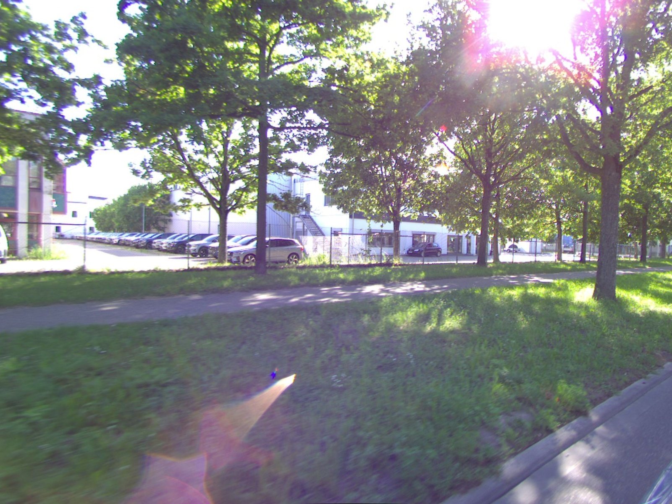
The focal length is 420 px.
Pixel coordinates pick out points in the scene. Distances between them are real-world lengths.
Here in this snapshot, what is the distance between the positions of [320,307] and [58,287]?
19.3 feet

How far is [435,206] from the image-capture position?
68.6ft

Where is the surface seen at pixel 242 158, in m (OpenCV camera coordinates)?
(-3.54, -3.42, 15.97)

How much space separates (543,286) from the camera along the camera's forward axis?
1202 cm

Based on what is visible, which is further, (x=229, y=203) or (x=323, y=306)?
(x=229, y=203)

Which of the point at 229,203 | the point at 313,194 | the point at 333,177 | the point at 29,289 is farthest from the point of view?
the point at 313,194

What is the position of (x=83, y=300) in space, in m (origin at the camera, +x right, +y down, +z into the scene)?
(-4.79, 0.88, 8.21)

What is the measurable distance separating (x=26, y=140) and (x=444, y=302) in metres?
12.1

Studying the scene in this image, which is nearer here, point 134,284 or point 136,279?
point 134,284

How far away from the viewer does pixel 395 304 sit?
336 inches

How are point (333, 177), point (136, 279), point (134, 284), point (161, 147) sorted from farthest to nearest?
point (333, 177) → point (161, 147) → point (136, 279) → point (134, 284)

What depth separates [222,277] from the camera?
1202 centimetres

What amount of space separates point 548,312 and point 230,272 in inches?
352

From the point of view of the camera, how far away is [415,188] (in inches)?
729

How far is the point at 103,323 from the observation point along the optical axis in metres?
6.21

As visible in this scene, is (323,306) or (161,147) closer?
(323,306)

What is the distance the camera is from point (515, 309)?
8.36 m

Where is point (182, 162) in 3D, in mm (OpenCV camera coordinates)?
(-5677, -3177, 15715)

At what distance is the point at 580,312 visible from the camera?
841 centimetres

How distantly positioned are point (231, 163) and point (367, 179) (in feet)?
19.8

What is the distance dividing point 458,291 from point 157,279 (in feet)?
25.3

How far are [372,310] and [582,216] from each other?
2974cm

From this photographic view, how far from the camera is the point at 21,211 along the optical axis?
24.2 m
